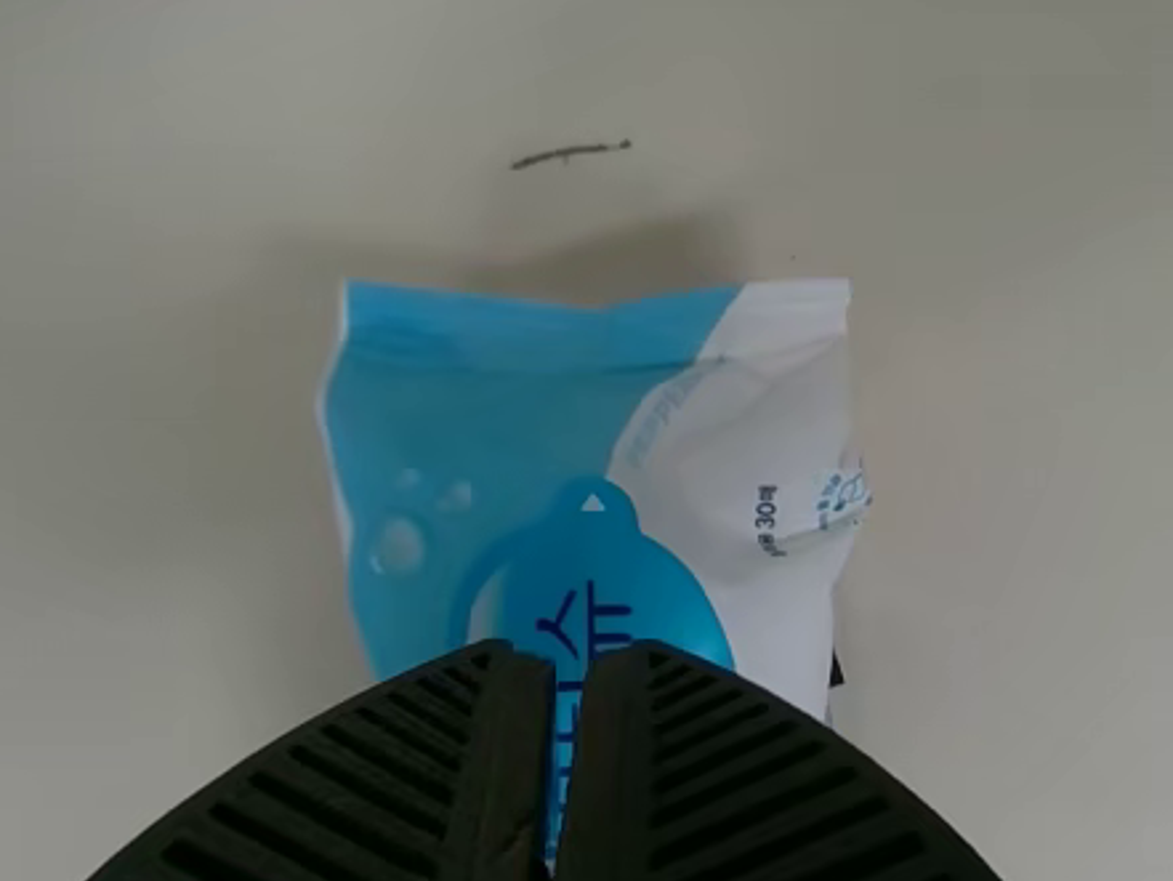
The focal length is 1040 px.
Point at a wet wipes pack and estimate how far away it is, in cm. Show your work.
Pixel: (573, 483)
Edge pixels: (350, 572), (840, 569)
Size in the image = sqrt((840 - 350)**2 + (572 - 569)**2) = 490 px
True size ~ 7.5 cm
Depth = focal length * true size / size in the image = 1040 * 7.5 / 490 = 15.9 cm
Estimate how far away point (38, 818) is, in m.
0.209
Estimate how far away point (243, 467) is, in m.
0.201
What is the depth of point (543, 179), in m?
0.196
